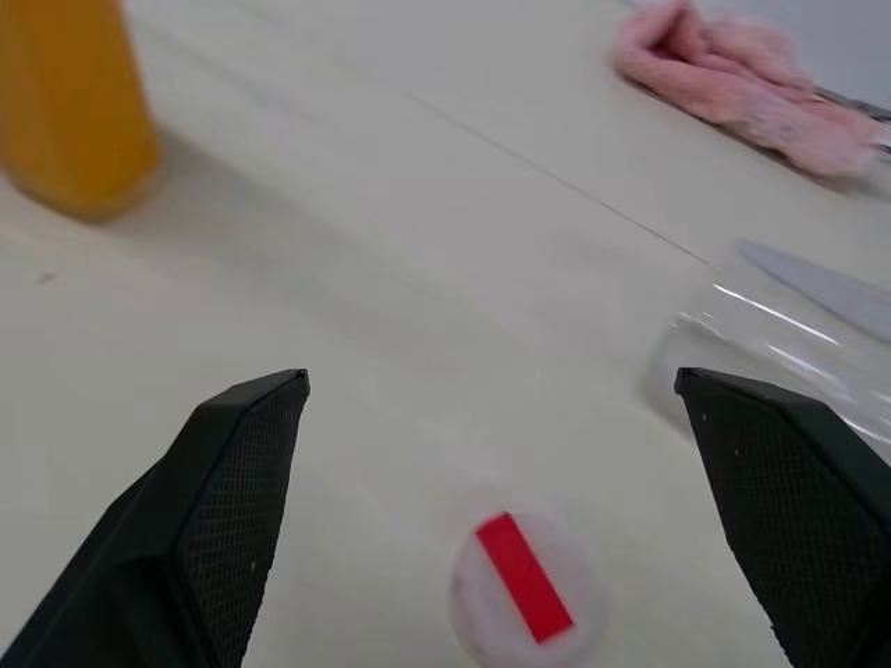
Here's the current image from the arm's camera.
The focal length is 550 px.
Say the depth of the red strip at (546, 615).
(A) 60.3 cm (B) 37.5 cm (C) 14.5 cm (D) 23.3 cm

C

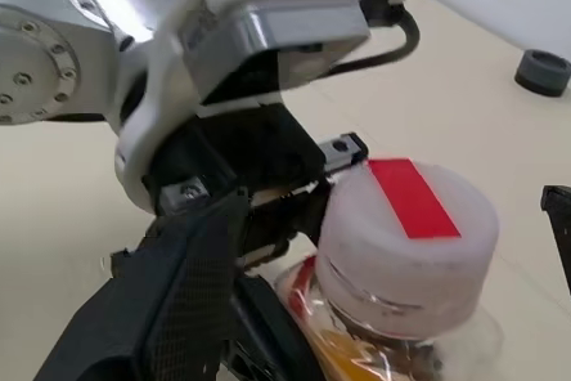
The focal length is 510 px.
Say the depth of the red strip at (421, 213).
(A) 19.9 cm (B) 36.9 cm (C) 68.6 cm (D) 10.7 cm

D

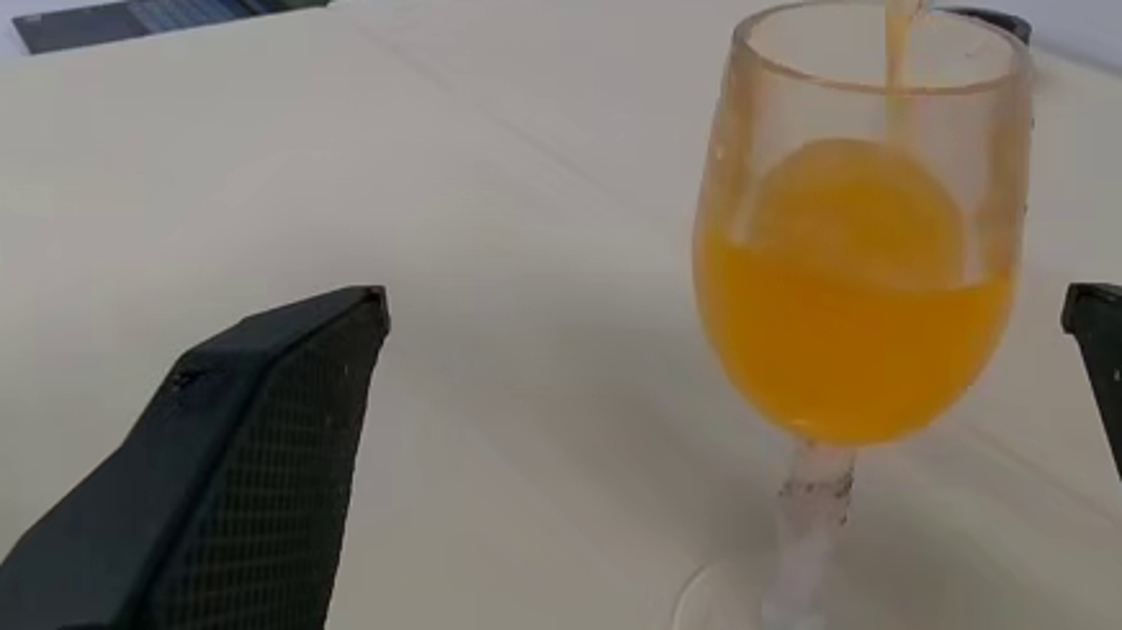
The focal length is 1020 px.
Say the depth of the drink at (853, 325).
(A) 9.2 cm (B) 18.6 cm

B

